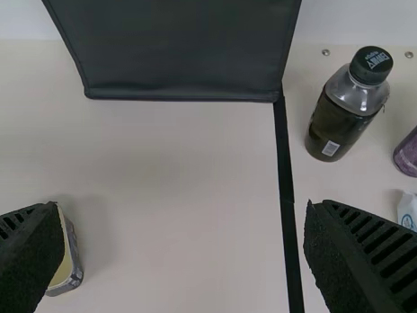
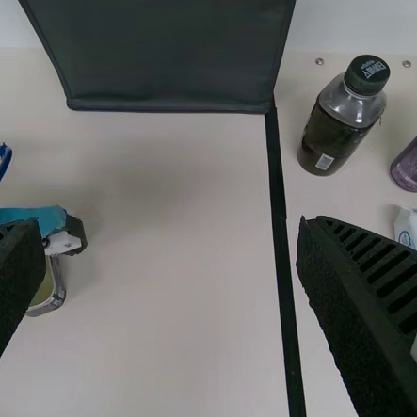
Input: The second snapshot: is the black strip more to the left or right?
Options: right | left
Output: right
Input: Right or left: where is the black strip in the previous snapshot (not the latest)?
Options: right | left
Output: right
